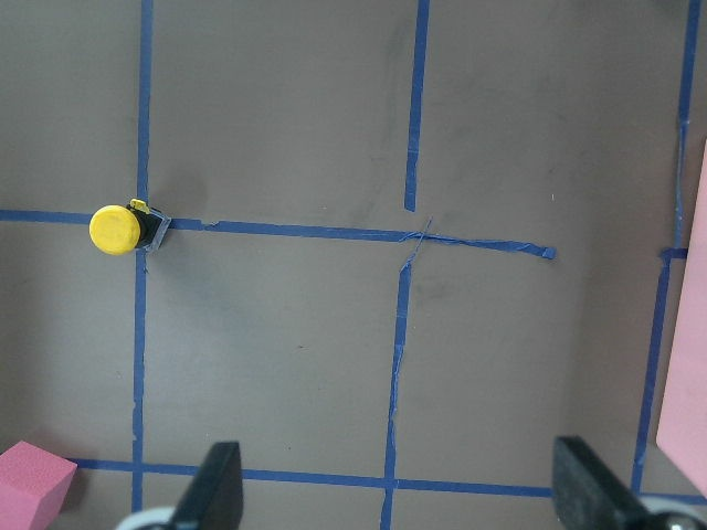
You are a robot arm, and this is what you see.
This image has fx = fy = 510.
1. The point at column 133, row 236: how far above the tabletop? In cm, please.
7.5
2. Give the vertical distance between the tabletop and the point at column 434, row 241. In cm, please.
0.0
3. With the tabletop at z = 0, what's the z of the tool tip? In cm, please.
31.4
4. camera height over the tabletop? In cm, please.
46.7
